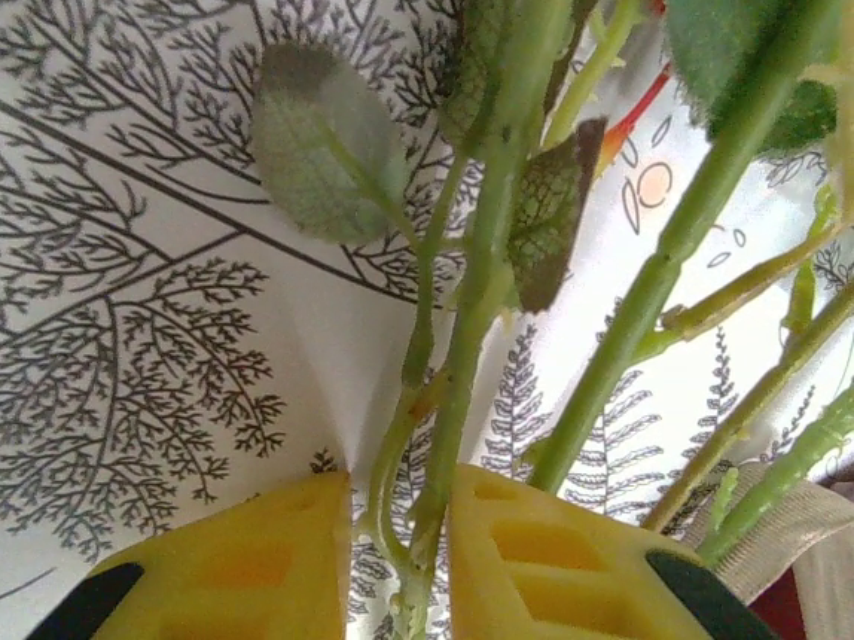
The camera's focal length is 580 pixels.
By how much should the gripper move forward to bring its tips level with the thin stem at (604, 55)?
Estimated 1.7 cm.
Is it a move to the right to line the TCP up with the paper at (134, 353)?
Nope.
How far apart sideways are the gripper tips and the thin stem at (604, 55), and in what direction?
That's 2.9 cm right.
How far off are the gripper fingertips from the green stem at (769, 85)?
7.5 cm away.
